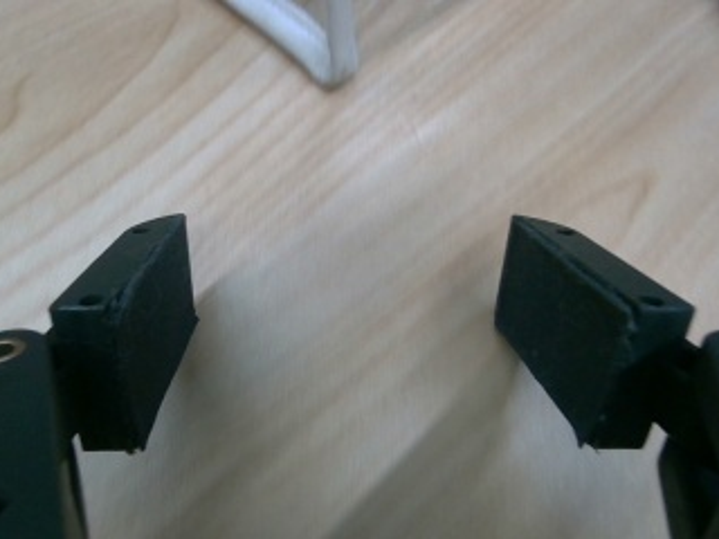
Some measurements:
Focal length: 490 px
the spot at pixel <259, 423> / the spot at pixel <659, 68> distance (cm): 14.6
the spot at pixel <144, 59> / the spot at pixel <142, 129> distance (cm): 2.4
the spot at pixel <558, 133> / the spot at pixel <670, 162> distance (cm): 2.9
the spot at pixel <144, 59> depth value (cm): 13.1
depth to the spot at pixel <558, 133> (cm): 13.2
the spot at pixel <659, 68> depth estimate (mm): 146
